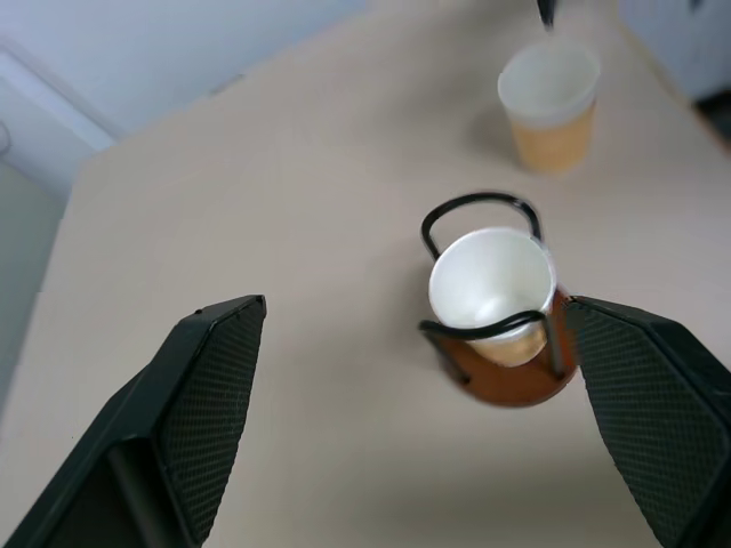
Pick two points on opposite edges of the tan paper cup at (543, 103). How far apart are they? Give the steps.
Real size: about 7.0 cm
Edge pixels: (499, 97), (593, 111)
Apparent size = sqrt((593 - 499)^2 + (111 - 97)^2) = 95 px
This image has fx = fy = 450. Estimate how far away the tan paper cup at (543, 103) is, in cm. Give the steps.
Depth = focal length * real size / apparent size = 450 * 7.0 / 95 = 33.2 cm
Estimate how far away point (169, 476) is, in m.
0.061
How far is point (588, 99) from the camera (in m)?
0.327
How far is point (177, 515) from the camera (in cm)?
6.4
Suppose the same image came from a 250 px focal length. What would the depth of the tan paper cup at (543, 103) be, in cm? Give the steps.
Depth = focal length * real size / apparent size = 250 * 7.0 / 95 = 18.4 cm
